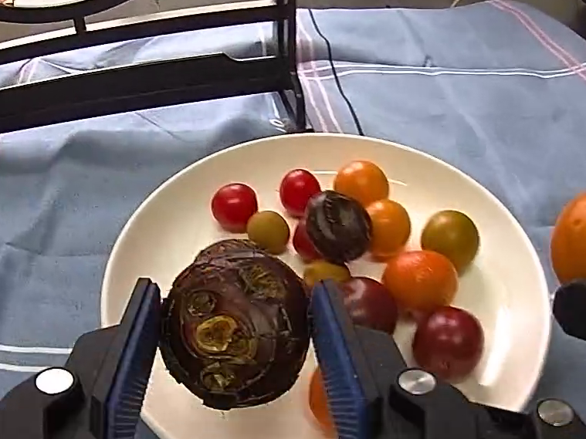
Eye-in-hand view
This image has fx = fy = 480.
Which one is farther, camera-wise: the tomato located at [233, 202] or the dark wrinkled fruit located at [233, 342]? the tomato
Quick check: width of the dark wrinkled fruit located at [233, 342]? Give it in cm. 4.0 centimetres
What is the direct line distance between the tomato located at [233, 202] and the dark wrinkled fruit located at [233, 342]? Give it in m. 0.196 metres
